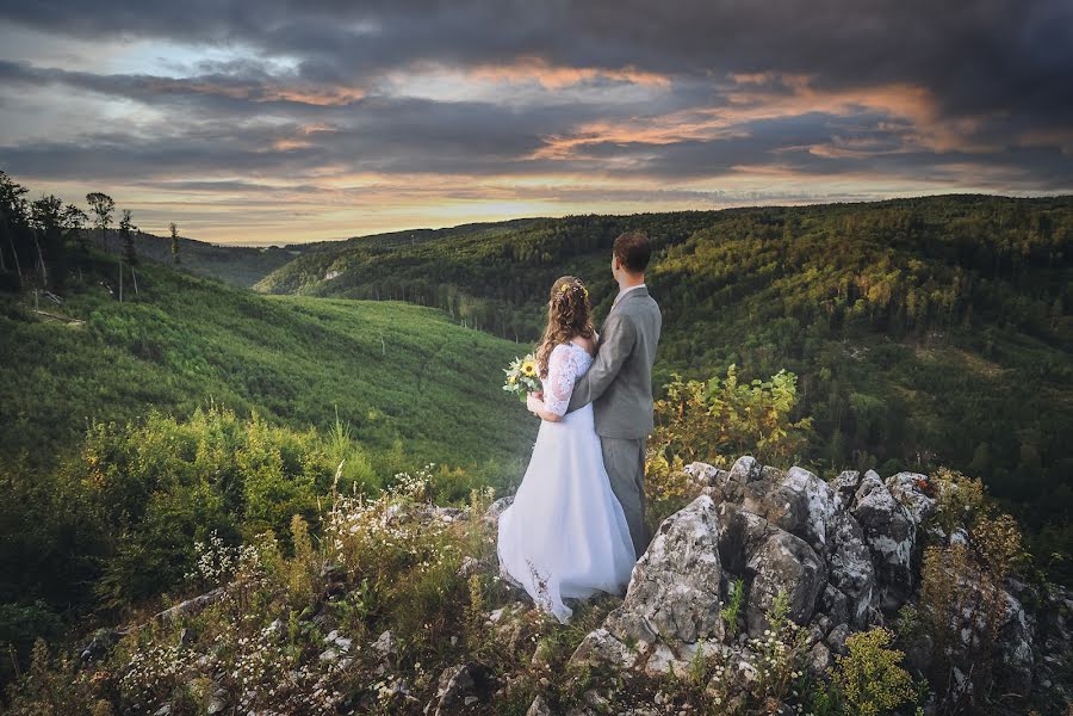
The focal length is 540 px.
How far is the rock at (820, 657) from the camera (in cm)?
380.3
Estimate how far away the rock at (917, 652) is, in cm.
405.9
